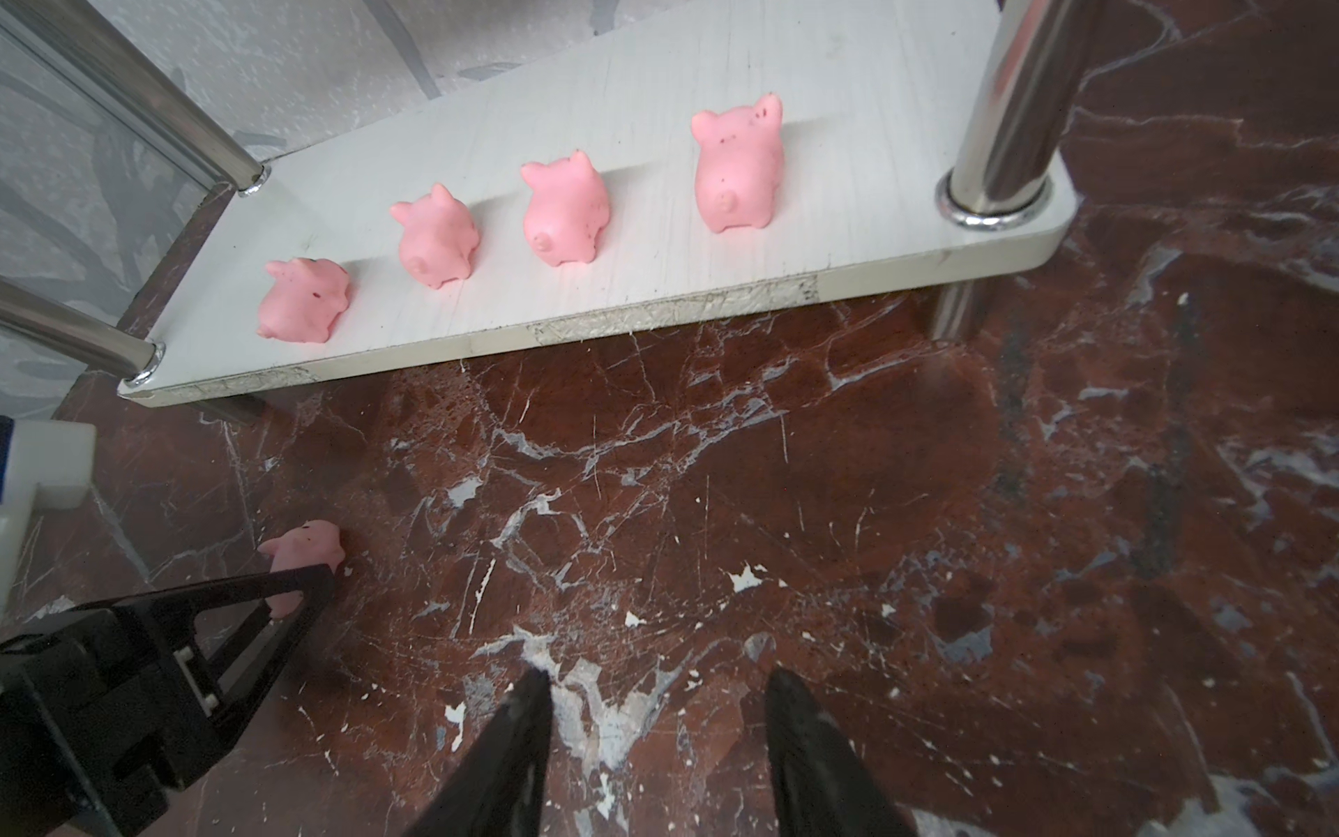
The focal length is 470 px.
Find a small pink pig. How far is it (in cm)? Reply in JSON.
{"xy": [741, 158], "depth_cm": 16.2}
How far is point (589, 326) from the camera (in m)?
0.199
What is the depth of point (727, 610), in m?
0.188
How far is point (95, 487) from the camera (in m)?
0.391
